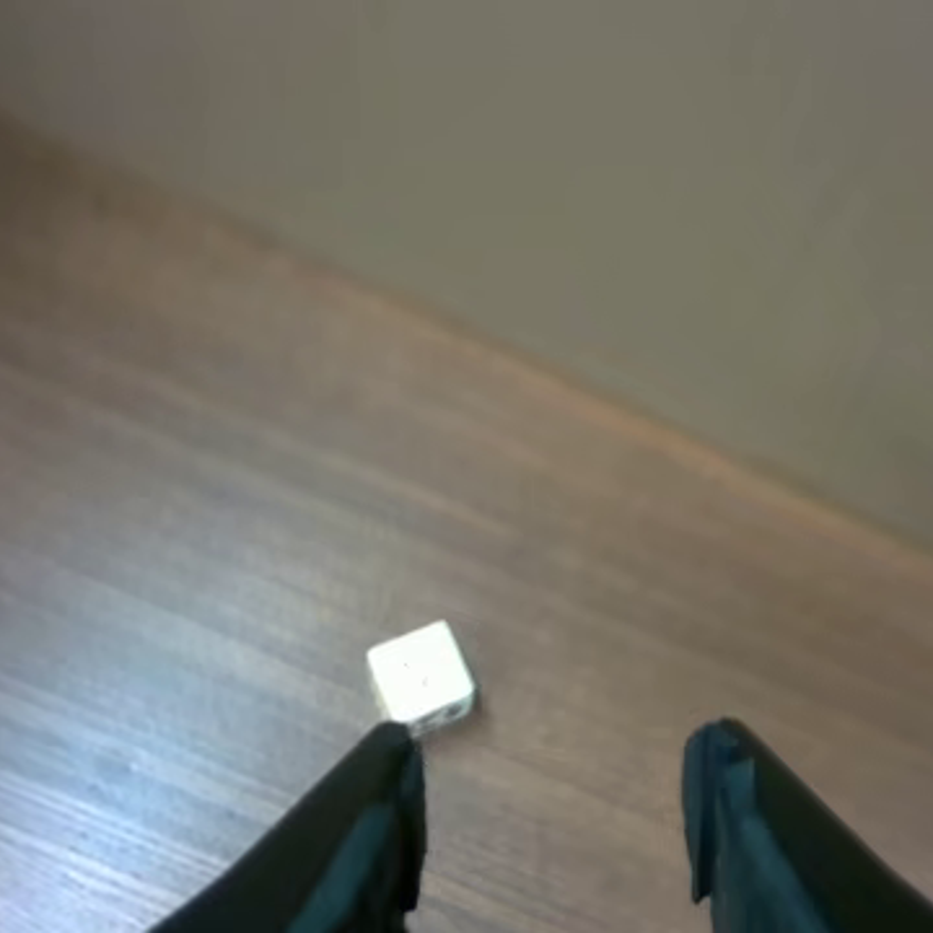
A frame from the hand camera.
Q: For the white cube, what's the left/right correction for the gripper?
A: Left 0.054 meters.
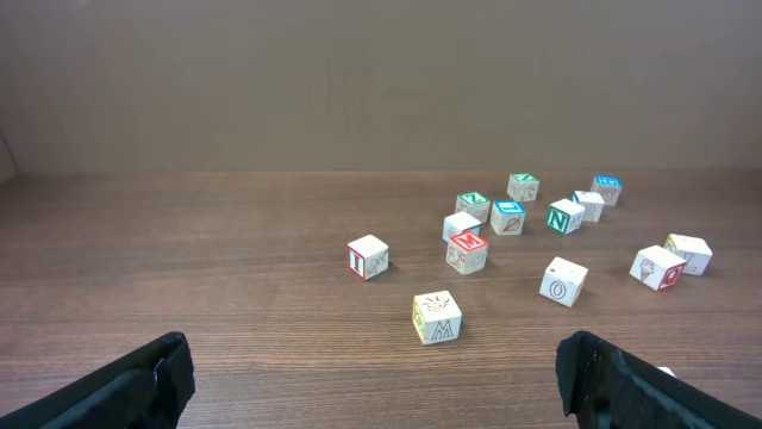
Q: For the pale wooden cube at <437, 316>, what's the left/right correction for the gripper?
A: Right 0.044 meters.
